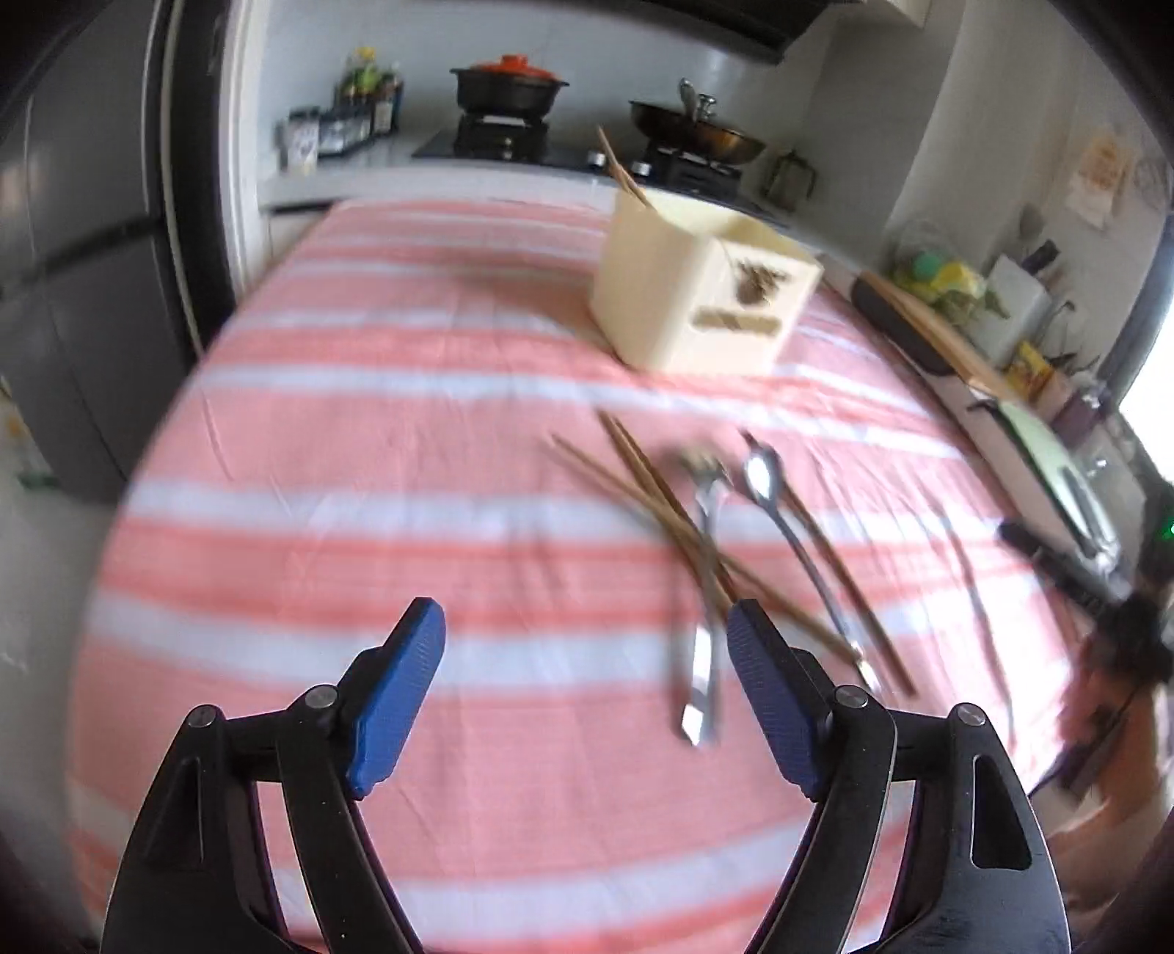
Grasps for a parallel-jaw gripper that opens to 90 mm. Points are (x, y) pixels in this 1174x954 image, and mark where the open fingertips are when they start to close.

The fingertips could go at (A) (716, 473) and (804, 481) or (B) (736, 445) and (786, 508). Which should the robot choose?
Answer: A

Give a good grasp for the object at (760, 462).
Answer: [[725, 481], [792, 468]]

